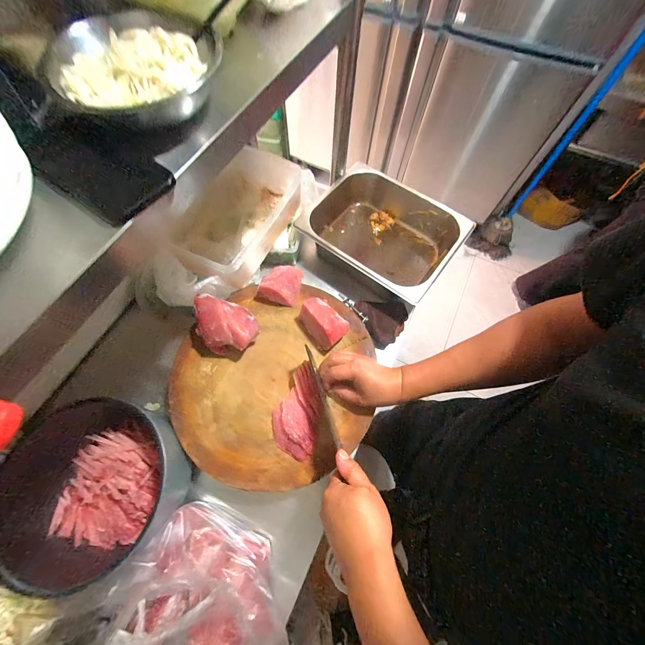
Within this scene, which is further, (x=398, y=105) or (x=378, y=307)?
(x=398, y=105)

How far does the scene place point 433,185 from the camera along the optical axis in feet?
6.492

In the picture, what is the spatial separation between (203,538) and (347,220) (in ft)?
2.336

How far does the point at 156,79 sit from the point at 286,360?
415 mm

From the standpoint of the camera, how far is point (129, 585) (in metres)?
0.375

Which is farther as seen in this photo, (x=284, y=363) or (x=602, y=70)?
(x=602, y=70)

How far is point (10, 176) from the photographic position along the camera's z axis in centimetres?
22.7

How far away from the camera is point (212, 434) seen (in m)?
0.480

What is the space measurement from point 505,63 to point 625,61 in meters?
0.434

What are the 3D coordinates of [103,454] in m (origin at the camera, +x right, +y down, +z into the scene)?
(-0.380, 0.229, 0.493)

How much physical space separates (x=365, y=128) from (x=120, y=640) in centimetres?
194.2

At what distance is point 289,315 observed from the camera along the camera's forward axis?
22.32 inches

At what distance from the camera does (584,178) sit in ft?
4.867

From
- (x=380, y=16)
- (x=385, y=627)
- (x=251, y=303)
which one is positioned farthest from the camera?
(x=380, y=16)

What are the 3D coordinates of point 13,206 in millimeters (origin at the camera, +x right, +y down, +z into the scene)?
(-244, -91, 224)

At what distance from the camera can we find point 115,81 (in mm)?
271

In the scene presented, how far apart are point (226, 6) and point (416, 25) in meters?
1.013

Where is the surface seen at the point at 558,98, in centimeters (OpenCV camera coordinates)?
(92.5, -87.9, 111.8)

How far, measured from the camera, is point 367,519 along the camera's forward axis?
1.015 feet

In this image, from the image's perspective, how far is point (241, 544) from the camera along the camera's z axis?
1.471 feet

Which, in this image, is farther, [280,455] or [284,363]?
[284,363]

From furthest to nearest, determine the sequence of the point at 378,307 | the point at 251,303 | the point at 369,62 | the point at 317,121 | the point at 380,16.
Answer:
the point at 317,121 → the point at 369,62 → the point at 380,16 → the point at 378,307 → the point at 251,303

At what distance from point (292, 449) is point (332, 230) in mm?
520
